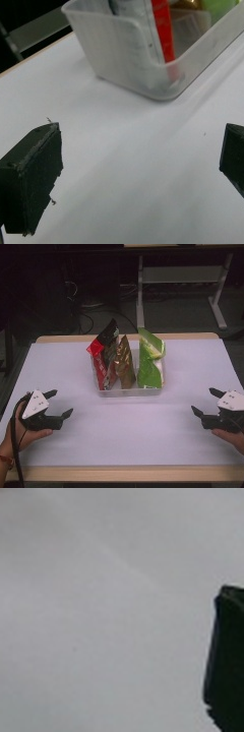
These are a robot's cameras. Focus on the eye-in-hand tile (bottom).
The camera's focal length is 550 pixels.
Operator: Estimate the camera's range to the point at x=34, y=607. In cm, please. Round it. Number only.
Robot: 24
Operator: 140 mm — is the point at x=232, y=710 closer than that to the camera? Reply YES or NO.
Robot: YES
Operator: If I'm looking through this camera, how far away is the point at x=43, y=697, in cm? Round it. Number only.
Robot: 21
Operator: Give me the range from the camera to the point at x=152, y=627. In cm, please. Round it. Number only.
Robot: 27
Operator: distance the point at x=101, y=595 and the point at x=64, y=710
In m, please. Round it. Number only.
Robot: 0.07
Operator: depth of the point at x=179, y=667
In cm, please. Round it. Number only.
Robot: 25
